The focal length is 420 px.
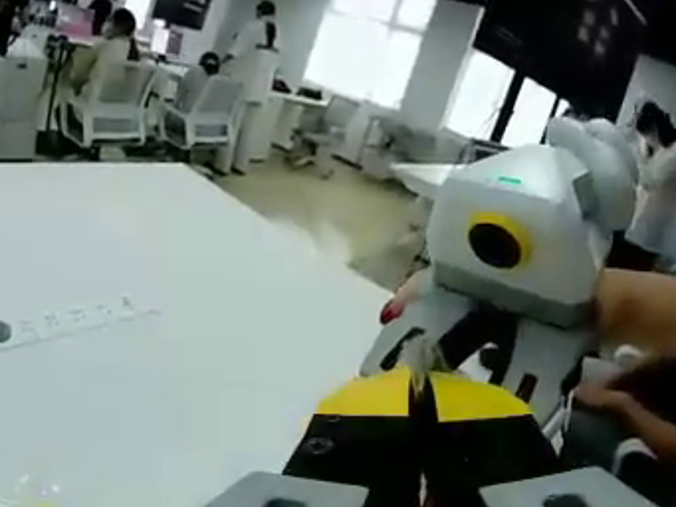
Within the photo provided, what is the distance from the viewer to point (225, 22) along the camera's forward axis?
20.031ft

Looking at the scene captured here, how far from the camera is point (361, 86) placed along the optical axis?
5323 millimetres

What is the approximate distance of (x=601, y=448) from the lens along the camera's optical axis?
2.562ft

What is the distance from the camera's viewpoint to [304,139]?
4.71 meters

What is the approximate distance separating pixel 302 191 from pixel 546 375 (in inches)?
158.54

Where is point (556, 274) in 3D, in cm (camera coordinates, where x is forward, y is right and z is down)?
(14.4, 8.1, 1.0)

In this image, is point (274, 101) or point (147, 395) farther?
point (274, 101)

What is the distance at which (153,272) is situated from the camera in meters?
0.67

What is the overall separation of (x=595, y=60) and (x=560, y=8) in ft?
0.68

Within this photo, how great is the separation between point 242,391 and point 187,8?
3649mm

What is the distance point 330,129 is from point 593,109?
4.23 meters

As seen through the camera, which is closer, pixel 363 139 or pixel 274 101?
pixel 274 101

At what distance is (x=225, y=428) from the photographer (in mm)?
440

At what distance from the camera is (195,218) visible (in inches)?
35.94

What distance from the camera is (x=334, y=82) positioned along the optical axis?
18.069 feet

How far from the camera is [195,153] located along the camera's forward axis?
3.61m

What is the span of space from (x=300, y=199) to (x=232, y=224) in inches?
115.74

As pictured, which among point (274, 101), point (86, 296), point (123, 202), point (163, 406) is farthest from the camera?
point (274, 101)

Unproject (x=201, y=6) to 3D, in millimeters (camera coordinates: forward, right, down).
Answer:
(3178, -1338, -2105)

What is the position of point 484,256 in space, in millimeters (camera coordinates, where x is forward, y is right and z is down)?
(158, 57, 2)

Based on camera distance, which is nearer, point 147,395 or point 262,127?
point 147,395

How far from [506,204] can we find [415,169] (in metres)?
2.33

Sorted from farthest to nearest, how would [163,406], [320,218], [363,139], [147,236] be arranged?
1. [363,139]
2. [320,218]
3. [147,236]
4. [163,406]
